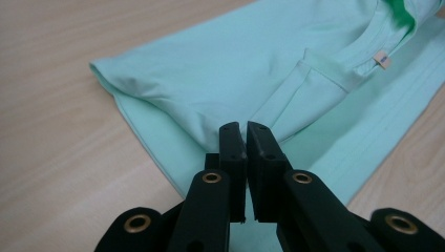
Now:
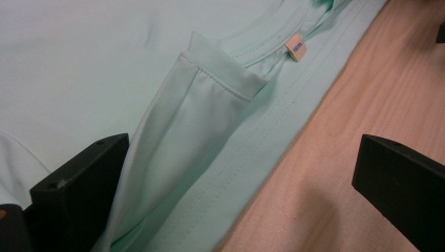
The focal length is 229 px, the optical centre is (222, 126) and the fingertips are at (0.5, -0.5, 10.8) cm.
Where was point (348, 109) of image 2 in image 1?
[432, 150]
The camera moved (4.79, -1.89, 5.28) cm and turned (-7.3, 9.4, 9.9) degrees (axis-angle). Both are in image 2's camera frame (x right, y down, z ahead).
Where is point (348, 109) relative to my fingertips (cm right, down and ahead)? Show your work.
In image 1: (432, 150)
Lens distortion: small
Without the rotation = (432, 150) rotated by (7.3, -9.4, -9.9) degrees = (371, 91)
Parallax in x = 371 − 348 = 23 px
Pixels from centre = 371 − 222 = 149 px
Depth = (focal length × move right − pixels from centre × move ahead) / parallax = (229 × 4.79 − 149 × 5.28) / 23 = (1096.91 − 786.72) / 23 = 310.19 / 23 = 13.5 cm
Right of the camera = (x − centre x) × depth / focal length = (348 − 222) × 13.5 / 229 = 7.4 cm
Down from the camera = (y − centre y) × depth / focal length = (109 − 126) × 13.5 / 229 = -1.0 cm
Offset = (right, down, depth) − fingertips = (7.4, -1.0, 13.5) − (0.5, -0.5, 10.8) = (6.9, -0.5, 2.7) cm
If I closed now, would that point be between the fingertips? no
